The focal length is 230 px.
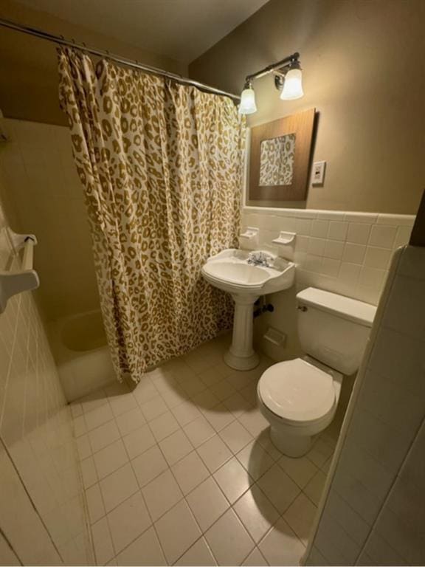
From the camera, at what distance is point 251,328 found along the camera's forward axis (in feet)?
5.73

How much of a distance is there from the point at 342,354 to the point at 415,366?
0.82 meters

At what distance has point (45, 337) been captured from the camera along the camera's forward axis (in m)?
1.22

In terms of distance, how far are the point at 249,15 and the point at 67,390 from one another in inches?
103

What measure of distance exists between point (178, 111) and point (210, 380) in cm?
178

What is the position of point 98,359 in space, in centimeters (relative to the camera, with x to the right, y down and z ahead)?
(-79, 53, 157)

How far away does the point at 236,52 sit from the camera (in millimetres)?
1515

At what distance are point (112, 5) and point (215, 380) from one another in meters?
2.49

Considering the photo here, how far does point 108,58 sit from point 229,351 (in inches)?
76.9

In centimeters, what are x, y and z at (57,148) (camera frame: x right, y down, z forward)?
(-117, -102, 171)

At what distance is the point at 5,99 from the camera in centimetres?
147

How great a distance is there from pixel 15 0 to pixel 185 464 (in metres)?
2.78

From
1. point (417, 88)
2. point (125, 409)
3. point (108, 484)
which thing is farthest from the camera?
point (125, 409)

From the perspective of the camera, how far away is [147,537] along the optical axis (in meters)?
0.94

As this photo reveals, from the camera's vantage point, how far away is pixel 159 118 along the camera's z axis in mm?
1271

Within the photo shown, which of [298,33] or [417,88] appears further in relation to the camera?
[298,33]

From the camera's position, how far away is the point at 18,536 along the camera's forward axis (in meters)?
0.39

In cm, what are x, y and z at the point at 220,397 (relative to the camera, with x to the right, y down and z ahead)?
(6, 79, 155)

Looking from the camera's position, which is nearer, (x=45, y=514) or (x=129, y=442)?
(x=45, y=514)

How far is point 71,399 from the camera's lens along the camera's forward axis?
4.94ft

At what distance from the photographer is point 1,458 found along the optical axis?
0.37 m

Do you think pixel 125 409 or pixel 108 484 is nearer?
pixel 108 484

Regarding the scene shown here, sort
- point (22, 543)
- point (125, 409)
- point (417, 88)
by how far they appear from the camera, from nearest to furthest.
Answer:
point (22, 543) → point (417, 88) → point (125, 409)
